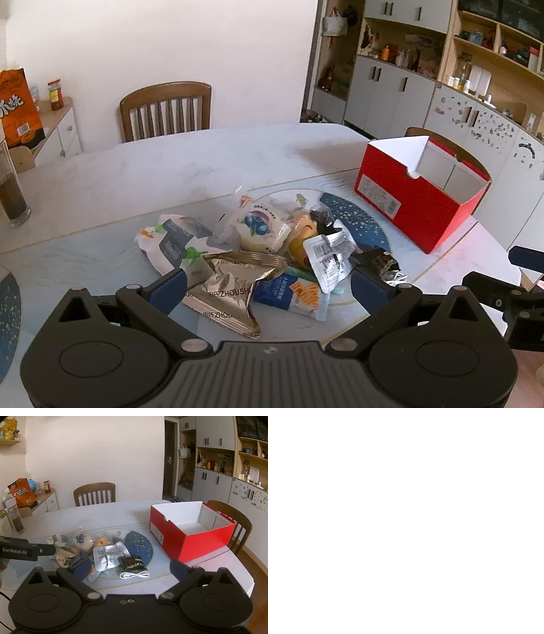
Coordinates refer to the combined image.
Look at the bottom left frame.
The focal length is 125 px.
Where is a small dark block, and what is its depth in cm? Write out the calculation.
Position in the image: (132, 562)
Edge pixels: (133, 555), (134, 577)
Size in the image = √((134 - 133)² + (577 - 555)²) = 22 px
Actual size ≈ 5.8 cm
Distance from the camera = focal length × actual size / size in the image = 125 × 5.8 / 22 = 33.0 cm
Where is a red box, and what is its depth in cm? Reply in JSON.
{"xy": [188, 540], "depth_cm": 29.3}
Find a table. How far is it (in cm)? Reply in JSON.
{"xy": [117, 513], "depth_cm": 64.2}
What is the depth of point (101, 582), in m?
0.30
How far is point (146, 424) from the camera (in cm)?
101.0
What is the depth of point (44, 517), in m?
0.63
